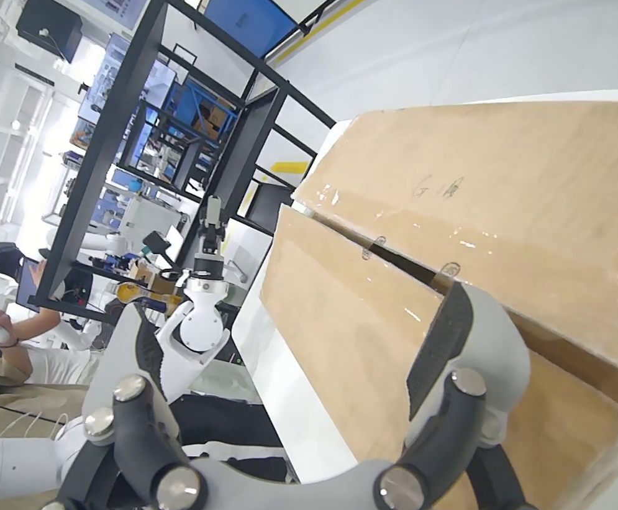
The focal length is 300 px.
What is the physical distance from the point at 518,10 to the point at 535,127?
1.64 m

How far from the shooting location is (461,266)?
0.504 ft

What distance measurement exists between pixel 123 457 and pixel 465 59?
1.80 metres

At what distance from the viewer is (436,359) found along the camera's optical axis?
3.27 inches

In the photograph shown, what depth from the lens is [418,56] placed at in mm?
1673

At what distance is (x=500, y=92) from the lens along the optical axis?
3.867 ft

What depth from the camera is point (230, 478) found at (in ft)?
0.19

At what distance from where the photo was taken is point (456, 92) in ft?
4.46

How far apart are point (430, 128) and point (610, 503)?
30.5 cm

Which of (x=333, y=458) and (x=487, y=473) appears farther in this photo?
(x=333, y=458)

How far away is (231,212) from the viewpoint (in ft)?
2.74

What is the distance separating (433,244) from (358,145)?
0.533 feet

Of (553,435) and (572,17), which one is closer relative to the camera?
(553,435)

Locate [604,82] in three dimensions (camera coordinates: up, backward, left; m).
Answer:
(0.537, -0.884, -0.916)

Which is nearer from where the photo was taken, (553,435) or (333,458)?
(553,435)

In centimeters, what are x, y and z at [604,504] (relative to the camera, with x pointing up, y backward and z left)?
(-18.2, -19.0, -21.7)

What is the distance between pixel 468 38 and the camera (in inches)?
56.07
